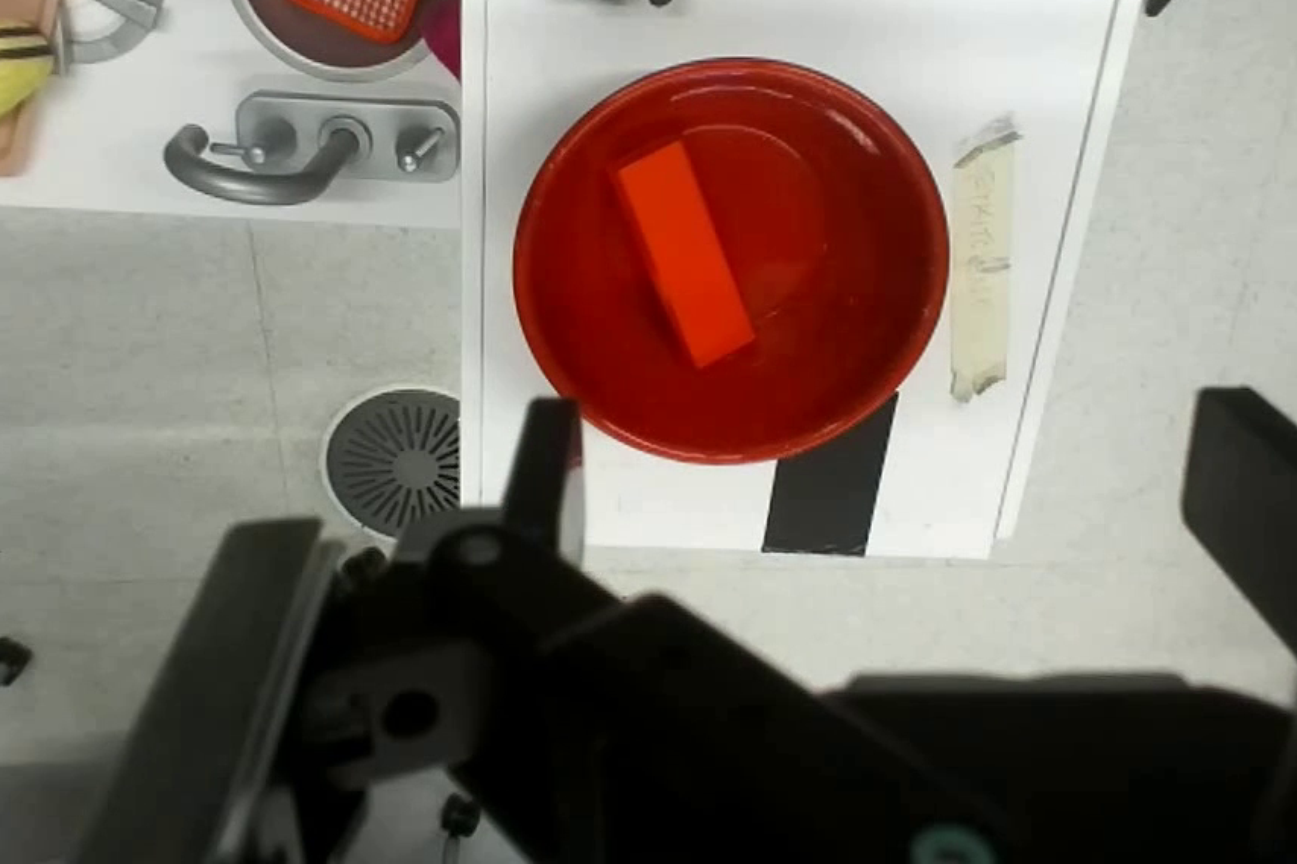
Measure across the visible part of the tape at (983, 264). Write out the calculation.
Real size ≈ 11.9 cm
Edge pixels: (971, 399), (987, 126)
Size in pixels = √((987 − 971)² + (399 − 126)²) = 273 px
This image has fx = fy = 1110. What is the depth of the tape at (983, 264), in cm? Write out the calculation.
Depth = focal length × real size / size in pixels = 1110 × 11.9 / 273 = 48.4 cm
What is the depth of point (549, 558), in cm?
11.3
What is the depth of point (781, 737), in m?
0.082
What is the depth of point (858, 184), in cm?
41.6
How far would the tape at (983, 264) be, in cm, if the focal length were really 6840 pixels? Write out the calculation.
Depth = focal length × real size / size in pixels = 6840 × 11.9 / 273 = 298.2 cm
